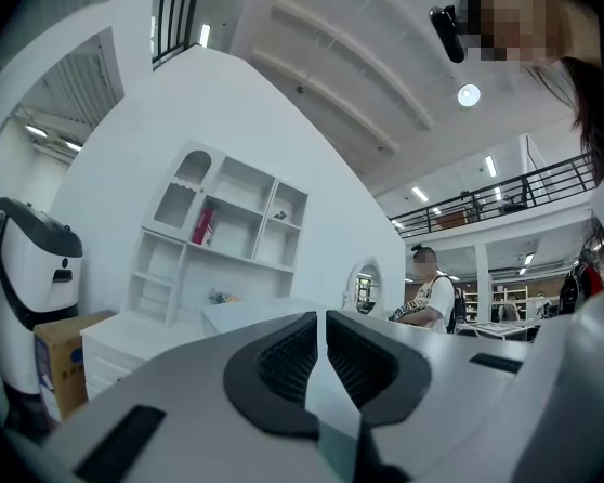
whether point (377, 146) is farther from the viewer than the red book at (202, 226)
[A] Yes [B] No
[A]
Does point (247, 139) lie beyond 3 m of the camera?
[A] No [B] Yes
[A]
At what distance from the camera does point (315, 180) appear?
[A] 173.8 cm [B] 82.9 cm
[A]
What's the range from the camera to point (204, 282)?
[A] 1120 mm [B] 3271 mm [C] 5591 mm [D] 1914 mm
[A]
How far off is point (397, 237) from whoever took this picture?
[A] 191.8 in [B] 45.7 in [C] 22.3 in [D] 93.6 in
[D]
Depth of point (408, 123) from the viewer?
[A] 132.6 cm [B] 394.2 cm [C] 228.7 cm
[B]
